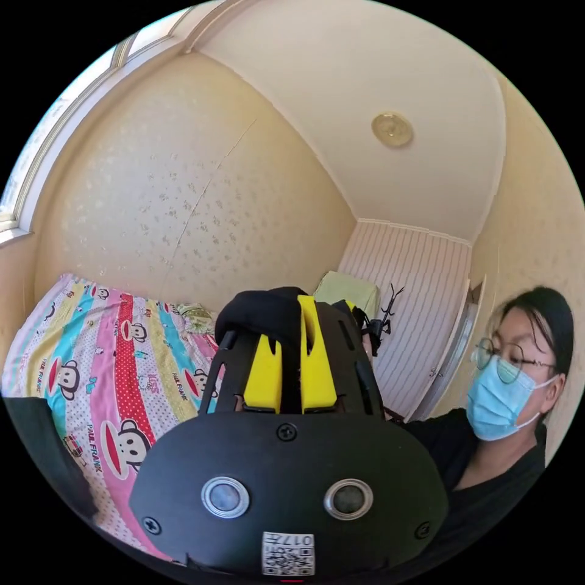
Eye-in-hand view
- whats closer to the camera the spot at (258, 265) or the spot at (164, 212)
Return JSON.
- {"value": "spot at (164, 212)"}
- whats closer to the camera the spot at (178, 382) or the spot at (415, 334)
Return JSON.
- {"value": "spot at (178, 382)"}
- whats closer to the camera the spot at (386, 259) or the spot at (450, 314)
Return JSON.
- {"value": "spot at (450, 314)"}
